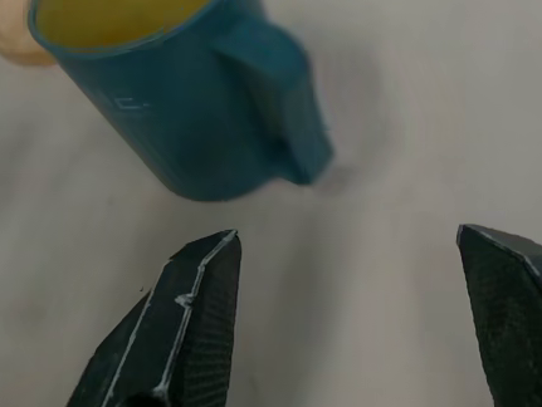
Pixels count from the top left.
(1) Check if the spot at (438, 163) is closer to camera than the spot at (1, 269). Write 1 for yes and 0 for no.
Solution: 1
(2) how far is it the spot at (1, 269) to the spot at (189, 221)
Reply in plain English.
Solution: Going straight from the spot at (1, 269) to the spot at (189, 221) covers 9 centimetres.
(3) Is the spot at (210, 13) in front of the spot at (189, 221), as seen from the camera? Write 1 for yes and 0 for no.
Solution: 1
